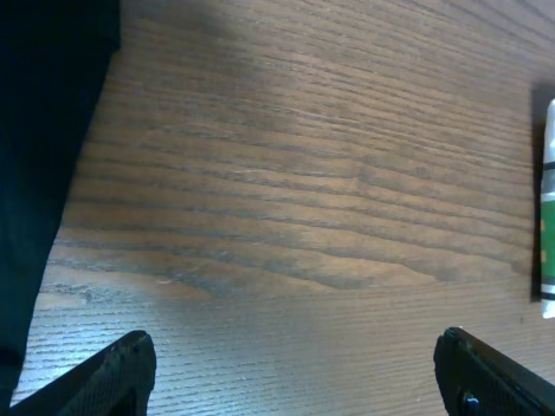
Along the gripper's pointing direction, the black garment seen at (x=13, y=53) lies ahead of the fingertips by 10.9 cm.
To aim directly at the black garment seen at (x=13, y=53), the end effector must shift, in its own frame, up.
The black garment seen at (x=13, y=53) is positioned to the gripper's left.
